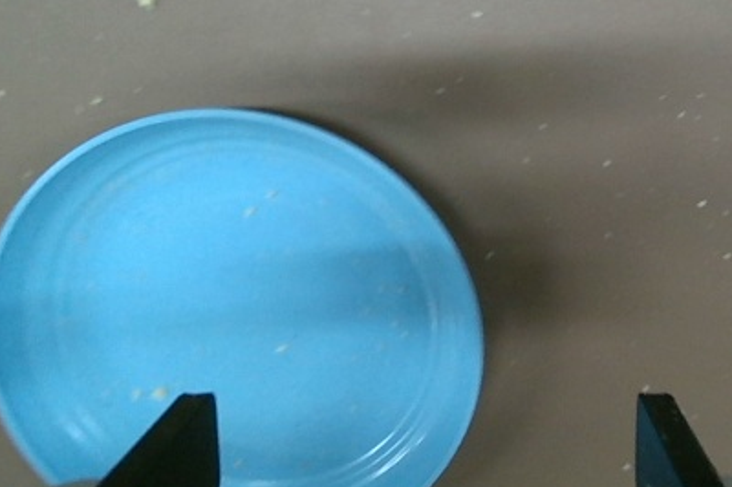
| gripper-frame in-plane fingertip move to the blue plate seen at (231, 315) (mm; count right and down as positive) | (-94, 25) |
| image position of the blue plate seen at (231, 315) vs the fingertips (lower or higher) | higher |
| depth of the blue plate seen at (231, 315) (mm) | 301 |
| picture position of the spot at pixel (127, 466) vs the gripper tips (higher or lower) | lower |
